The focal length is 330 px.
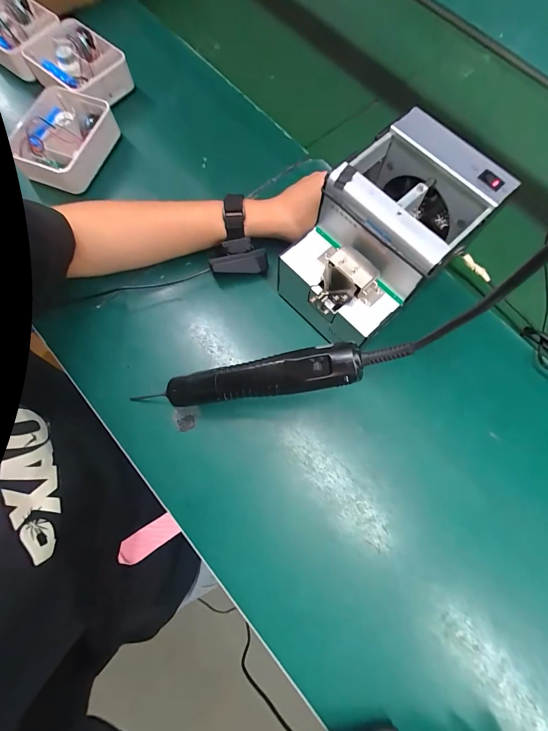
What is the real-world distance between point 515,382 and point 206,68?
2.042ft

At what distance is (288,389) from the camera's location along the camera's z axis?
309mm

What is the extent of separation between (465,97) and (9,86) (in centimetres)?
71.1

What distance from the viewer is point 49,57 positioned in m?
0.473

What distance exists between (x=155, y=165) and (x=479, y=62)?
53.0 cm

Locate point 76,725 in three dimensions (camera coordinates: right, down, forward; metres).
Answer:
(-0.160, 0.291, 0.268)

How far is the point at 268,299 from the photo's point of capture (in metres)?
0.417

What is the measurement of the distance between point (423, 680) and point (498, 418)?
280 mm

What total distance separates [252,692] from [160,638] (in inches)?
11.47

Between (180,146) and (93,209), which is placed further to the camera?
(180,146)

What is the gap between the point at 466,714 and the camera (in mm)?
307

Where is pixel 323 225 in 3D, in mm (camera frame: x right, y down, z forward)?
(51, -143, 338)

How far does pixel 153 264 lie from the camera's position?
1.377 ft

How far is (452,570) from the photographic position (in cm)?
37.2

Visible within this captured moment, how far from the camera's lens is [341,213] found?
12.10 inches

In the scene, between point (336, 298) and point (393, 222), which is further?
point (336, 298)

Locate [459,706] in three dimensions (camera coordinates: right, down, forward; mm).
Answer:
(174, 320, 310)

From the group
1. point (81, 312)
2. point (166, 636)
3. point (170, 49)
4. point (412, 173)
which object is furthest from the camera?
point (166, 636)

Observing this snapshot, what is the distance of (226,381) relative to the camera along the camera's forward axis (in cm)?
32.3

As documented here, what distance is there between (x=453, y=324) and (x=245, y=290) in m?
0.263

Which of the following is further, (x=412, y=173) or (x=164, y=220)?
(x=164, y=220)

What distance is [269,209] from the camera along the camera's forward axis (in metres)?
0.393

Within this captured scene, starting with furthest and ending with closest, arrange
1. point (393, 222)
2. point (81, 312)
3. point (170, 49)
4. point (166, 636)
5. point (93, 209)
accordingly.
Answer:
point (166, 636)
point (170, 49)
point (81, 312)
point (93, 209)
point (393, 222)
